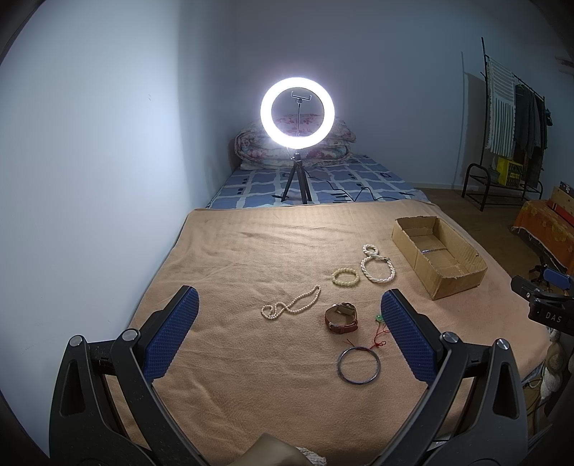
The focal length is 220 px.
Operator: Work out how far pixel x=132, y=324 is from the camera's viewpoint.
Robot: I'd say 34 cm.
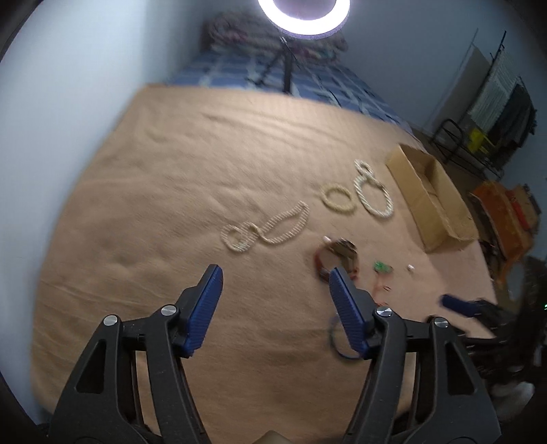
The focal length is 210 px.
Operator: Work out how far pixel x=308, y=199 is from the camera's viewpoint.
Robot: I'd say 33 cm.
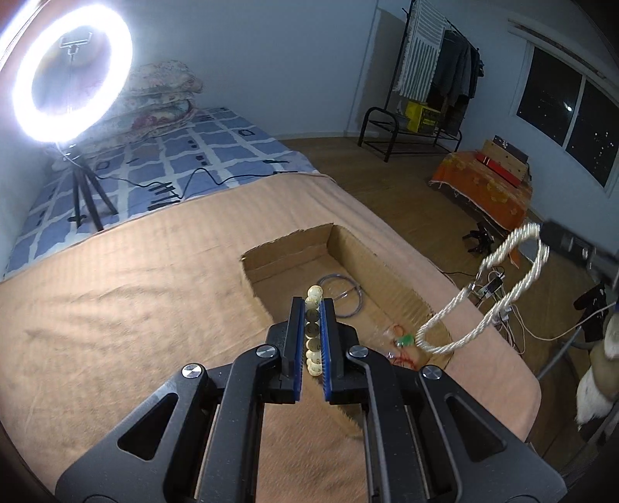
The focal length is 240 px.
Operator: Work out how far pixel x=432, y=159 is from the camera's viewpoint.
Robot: I'd say 208 cm.
